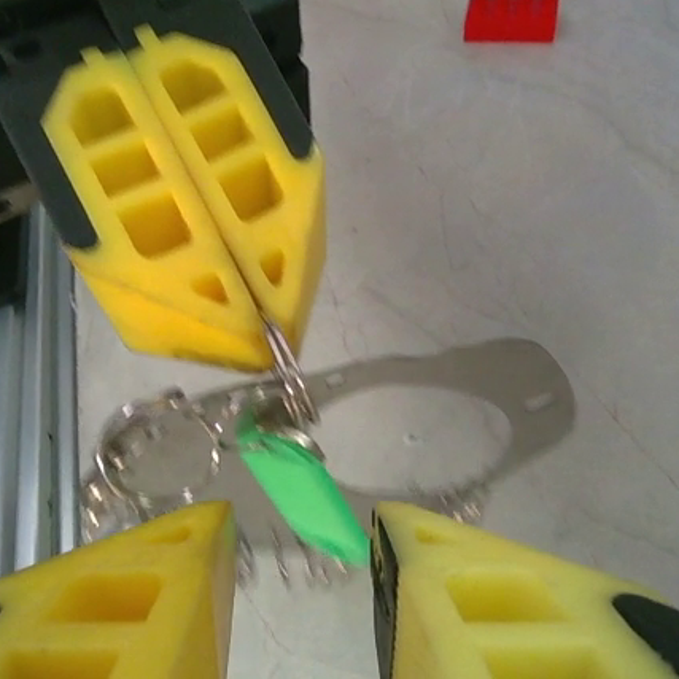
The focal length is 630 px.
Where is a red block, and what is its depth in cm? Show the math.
Location: (500, 18)
Edge pixels: (466, 16), (557, 16)
Size in the image = 557 - 466 = 91 px
True size ≈ 6.2 cm
Depth = focal length · true size / size in the image = 630 · 6.2 / 91 = 42.9 cm
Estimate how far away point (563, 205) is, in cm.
36.0
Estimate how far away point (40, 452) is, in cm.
32.5
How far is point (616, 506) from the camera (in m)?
0.261
